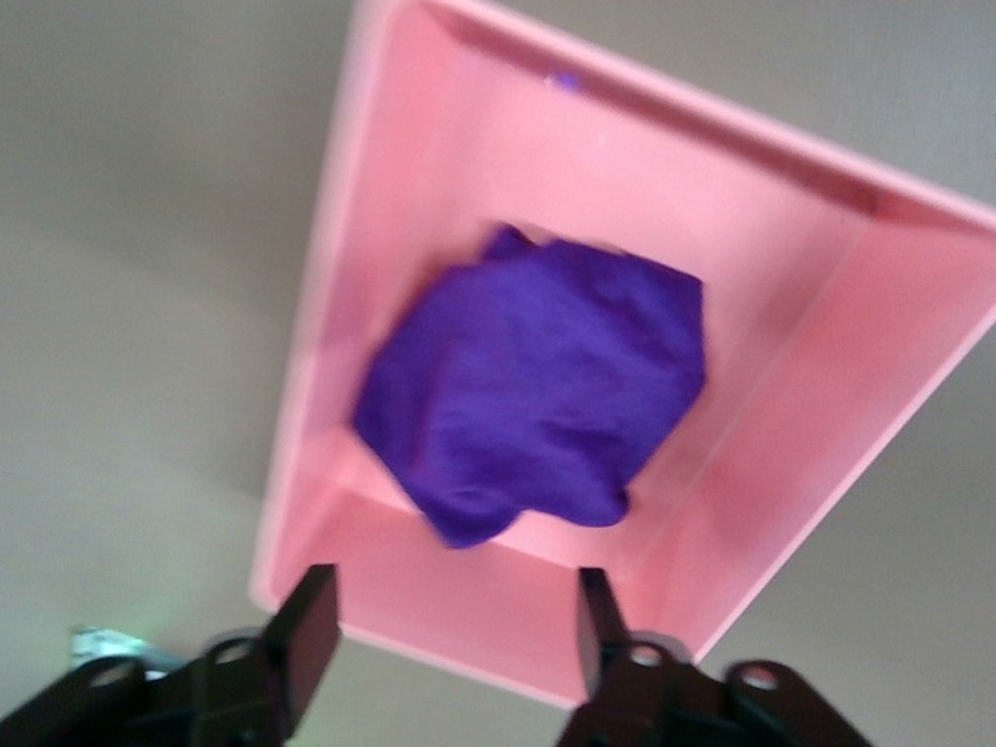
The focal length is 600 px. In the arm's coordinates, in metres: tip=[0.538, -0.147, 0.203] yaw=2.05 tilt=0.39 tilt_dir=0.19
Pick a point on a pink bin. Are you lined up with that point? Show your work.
Pink bin: at (873, 310)
Spot straight below the gripper: (516, 333)
Offset right in the picture ≈ 0.168 m
Offset up in the picture ≈ 0.024 m
Picture right, in the arm's axes = (cos(yaw), sin(yaw)) = (cos(2.05), sin(2.05)) = (-0.461, 0.887)
Picture up, in the arm's axes = (-sin(yaw), cos(yaw)) = (-0.887, -0.461)
Move = offset right × picture right + offset up × picture up = 0.168 × (-0.461, 0.887) + 0.024 × (-0.887, -0.461) = (-0.099, 0.138) m
Goal = tip + move = (0.538, -0.147) + (-0.099, 0.138) = (0.439, -0.009) m
Length of the move = √((-0.099)² + 0.138²) = 0.170 m
Lined up (within 0.02 m)? 0.170 ≥ 0.02, so no
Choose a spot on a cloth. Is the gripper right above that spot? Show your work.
Cloth: at (536, 383)
Spot straight below the gripper: (516, 333)
Offset right in the picture ≈ 0.010 m
Offset up in the picture ≈ -0.030 m
Picture right, in the arm's axes = (cos(yaw), sin(yaw)) = (cos(2.05), sin(2.05)) = (-0.461, 0.887)
Picture up, in the arm's axes = (-sin(yaw), cos(yaw)) = (-0.887, -0.461)
Move = offset right × picture right + offset up × picture up = 0.010 × (-0.461, 0.887) + (-0.030) × (-0.887, -0.461) = (0.022, 0.023) m
Goal = tip + move = (0.538, -0.147) + (0.022, 0.023) = (0.560, -0.124) m
Length of the move = √(0.022² + 0.023²) = 0.032 m
Lined up (within 0.02 m)? 0.032 ≥ 0.02, so no
